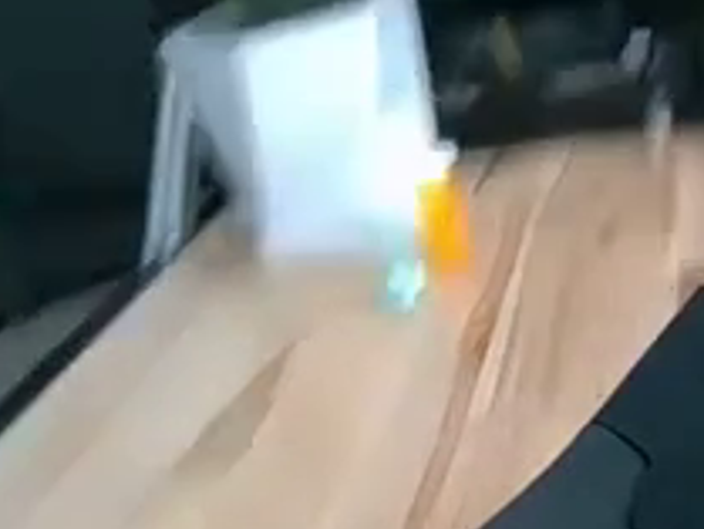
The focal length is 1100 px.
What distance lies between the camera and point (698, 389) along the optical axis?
0.077 metres

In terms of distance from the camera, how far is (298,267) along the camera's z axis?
66.0 centimetres

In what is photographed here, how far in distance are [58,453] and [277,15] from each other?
252 mm

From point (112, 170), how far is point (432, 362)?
447 mm

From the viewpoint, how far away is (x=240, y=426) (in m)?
0.516

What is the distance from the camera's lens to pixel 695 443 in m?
0.069

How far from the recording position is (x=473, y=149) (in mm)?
770

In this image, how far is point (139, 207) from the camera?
0.887 m

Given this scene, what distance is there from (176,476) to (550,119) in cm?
37.4

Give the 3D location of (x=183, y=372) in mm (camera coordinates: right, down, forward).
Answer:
(-76, 50, 580)

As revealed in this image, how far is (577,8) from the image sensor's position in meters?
1.090

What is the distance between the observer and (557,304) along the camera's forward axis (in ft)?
1.745

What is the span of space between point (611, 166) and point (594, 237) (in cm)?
10.3

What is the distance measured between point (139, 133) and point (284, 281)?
0.280 metres

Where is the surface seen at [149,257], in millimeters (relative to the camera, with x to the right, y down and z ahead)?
(-121, -7, 753)

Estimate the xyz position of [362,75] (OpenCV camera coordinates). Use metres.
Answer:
(0.007, -0.104, 0.617)

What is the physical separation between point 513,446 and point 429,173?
0.200m

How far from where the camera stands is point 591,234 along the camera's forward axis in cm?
59.7
